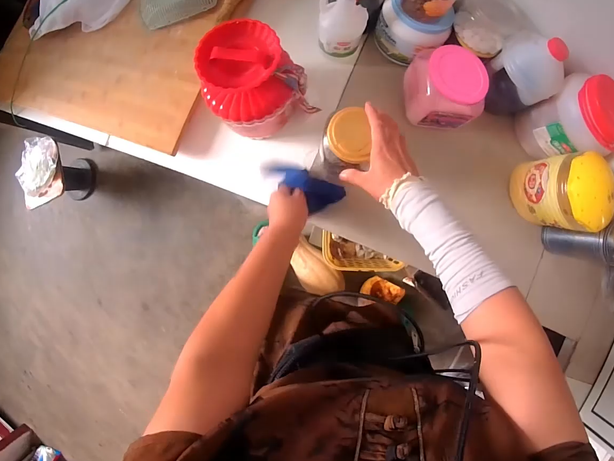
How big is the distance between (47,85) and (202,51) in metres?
0.560

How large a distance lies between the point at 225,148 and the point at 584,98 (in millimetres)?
726

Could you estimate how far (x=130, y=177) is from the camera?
1326mm

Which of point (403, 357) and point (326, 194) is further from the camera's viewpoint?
point (326, 194)

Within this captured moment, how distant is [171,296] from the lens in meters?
1.337

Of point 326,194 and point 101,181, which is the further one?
point 101,181

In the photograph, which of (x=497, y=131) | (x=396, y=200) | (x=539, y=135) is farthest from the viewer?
(x=497, y=131)

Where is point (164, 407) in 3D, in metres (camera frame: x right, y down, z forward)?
(-0.138, 0.170, 0.262)

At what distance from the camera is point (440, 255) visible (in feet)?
1.213

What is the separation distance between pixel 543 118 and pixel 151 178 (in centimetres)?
144.0

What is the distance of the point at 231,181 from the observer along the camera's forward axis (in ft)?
2.088

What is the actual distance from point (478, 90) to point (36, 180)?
1394 millimetres

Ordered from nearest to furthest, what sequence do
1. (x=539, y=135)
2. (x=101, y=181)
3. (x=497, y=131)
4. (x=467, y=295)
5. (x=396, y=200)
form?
(x=467, y=295), (x=396, y=200), (x=539, y=135), (x=497, y=131), (x=101, y=181)

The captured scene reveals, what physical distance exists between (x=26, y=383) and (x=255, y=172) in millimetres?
2204

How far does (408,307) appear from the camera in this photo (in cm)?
126.0

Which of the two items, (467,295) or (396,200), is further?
(396,200)

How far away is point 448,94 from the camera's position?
0.498 metres

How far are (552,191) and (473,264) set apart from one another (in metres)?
0.346

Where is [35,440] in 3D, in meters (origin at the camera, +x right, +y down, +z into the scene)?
(-2.045, 1.526, 1.417)

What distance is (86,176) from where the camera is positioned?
1.314m

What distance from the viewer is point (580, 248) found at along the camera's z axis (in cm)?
51.5

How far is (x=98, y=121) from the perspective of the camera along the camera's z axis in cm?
59.6

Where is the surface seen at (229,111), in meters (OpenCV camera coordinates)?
(-0.124, -0.193, 0.495)
